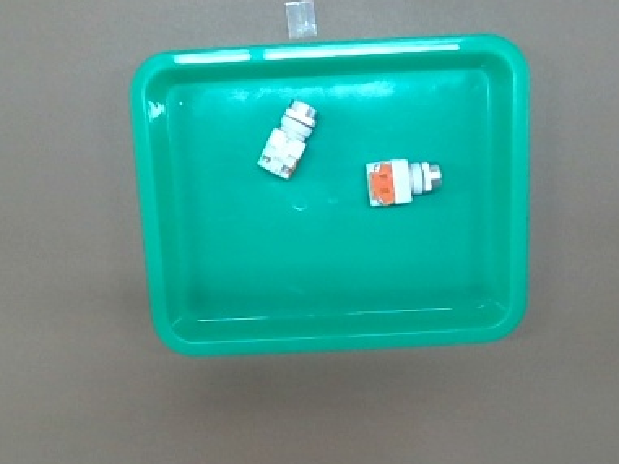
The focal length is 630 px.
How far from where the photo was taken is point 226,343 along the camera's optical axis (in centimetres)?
55.4

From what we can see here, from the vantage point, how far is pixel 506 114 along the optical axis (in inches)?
21.03

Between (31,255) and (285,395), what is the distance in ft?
0.881

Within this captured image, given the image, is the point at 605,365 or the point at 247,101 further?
the point at 605,365

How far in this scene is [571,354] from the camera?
1.950ft

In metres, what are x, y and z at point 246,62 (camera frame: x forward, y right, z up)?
(0.522, -0.052, 0.138)

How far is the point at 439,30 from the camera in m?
0.542

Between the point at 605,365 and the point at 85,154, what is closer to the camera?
the point at 85,154

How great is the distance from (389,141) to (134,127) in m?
0.216

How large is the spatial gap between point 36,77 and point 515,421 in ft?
1.781

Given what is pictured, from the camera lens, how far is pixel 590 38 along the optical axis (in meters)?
0.545

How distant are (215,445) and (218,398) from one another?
50 millimetres

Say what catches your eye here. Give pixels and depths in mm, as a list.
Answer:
- green tray [332,278]: 574 mm

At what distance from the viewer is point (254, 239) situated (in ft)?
1.861

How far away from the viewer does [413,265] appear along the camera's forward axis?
1.877 feet

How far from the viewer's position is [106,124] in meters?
0.552

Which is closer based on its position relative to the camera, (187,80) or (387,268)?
(187,80)

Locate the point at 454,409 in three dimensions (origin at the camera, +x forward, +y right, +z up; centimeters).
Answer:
(60.1, 14.0, -17.2)
